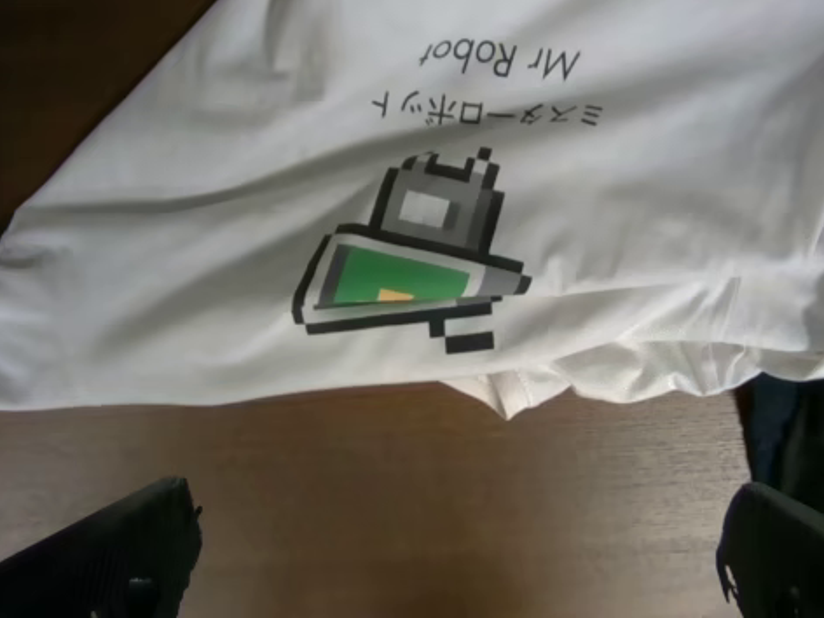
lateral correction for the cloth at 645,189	Right
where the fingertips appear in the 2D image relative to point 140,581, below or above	Above
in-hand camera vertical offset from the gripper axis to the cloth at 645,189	0.6 centimetres up
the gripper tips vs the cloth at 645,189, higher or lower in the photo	Lower
